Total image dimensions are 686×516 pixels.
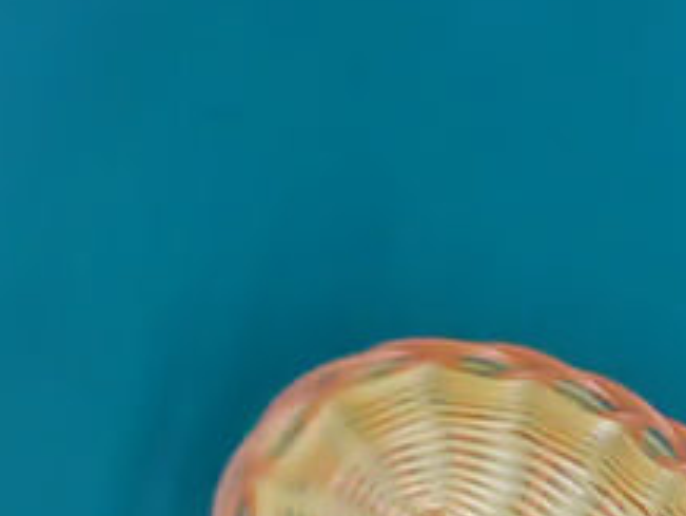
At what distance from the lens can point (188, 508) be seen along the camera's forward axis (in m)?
0.465

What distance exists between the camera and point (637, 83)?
46.4 centimetres

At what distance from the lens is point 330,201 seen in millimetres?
469

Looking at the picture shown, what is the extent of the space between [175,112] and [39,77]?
0.043 meters

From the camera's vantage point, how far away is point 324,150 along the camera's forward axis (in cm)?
47.0

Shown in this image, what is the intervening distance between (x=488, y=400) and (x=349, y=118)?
103 millimetres

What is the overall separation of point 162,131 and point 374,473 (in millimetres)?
129

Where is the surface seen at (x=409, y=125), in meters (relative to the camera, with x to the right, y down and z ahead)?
(0.022, -0.043, 0.469)

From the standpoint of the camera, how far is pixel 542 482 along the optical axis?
44.4cm

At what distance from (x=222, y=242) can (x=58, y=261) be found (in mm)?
52

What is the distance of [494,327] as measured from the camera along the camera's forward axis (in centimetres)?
46.1

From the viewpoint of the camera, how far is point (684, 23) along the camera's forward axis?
1.521ft

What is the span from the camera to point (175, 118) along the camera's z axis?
474mm

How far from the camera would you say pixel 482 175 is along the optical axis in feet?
1.527

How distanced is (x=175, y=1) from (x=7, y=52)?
2.15 inches

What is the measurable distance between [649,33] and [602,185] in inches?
2.06

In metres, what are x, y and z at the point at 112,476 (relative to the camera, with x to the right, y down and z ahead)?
(-0.073, 0.070, 0.468)

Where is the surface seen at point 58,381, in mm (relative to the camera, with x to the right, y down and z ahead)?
(-89, 40, 471)
